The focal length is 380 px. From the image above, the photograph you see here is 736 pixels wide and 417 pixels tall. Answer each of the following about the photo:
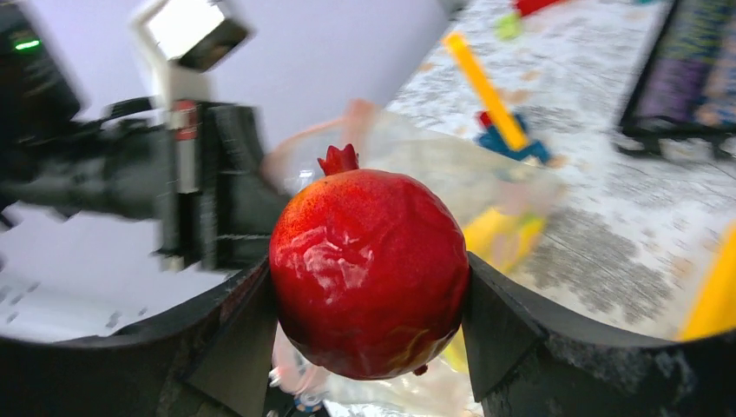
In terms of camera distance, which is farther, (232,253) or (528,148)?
(528,148)

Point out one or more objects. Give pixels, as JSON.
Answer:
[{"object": "bag", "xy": [486, 174]}]

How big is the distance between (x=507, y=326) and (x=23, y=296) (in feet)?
1.663

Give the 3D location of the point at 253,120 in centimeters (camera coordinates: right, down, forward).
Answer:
(-7.5, -5.8, 23.7)

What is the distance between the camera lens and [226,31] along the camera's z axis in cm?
19.7

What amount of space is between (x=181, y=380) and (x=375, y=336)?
5.0 centimetres

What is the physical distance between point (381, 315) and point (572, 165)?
14.90 inches

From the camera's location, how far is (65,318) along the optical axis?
40.0 cm

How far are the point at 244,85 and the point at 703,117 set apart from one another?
0.656m

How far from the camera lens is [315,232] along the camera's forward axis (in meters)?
0.107

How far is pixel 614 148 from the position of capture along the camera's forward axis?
1.249ft

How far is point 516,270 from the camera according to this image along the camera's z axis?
1.240 feet

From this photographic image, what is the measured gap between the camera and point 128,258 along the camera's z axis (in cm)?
69.3

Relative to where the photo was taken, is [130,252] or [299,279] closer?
[299,279]

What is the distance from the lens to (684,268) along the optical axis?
0.945ft

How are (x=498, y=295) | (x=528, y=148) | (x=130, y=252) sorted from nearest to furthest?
(x=498, y=295) → (x=528, y=148) → (x=130, y=252)

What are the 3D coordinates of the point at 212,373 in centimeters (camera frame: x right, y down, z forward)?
(-3.4, 3.4, 7.9)

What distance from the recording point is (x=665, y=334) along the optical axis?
10.79 inches
